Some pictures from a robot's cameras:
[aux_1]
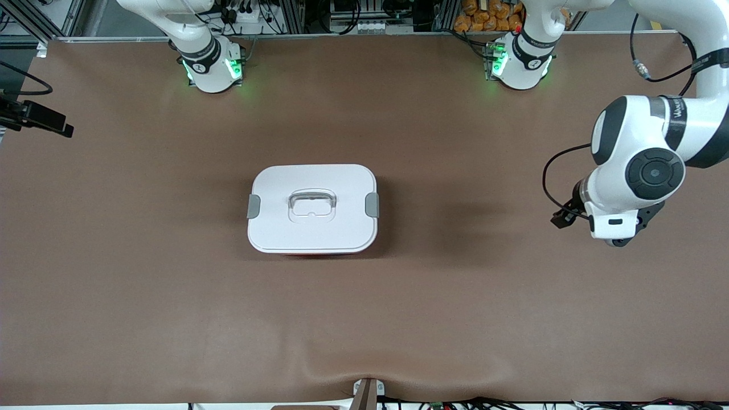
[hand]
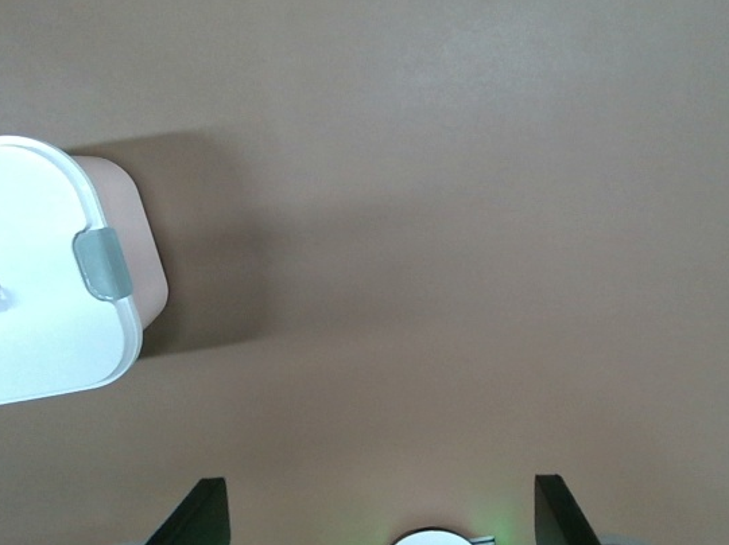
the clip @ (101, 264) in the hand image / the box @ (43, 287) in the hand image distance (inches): 2.3
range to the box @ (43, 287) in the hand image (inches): 18.3
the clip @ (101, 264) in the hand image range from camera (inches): 18.1
